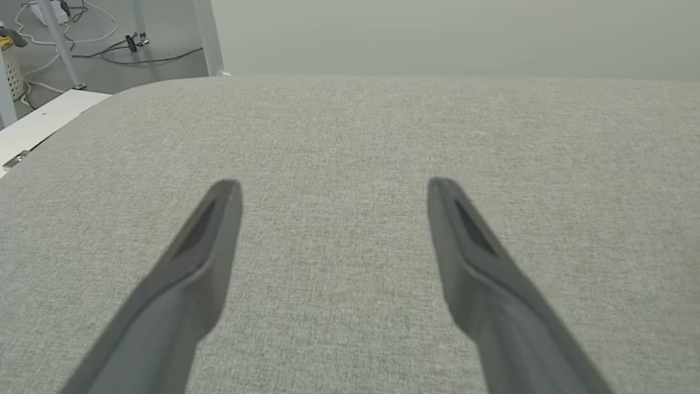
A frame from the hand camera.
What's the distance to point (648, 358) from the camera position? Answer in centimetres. around 20.6 cm
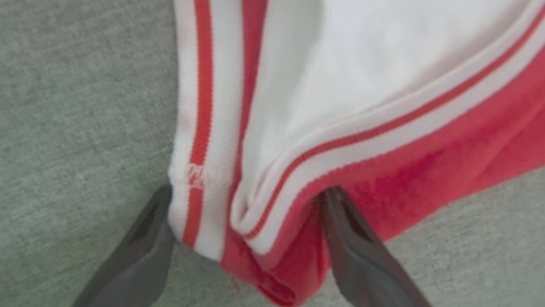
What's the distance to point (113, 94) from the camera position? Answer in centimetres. around 7.8 cm
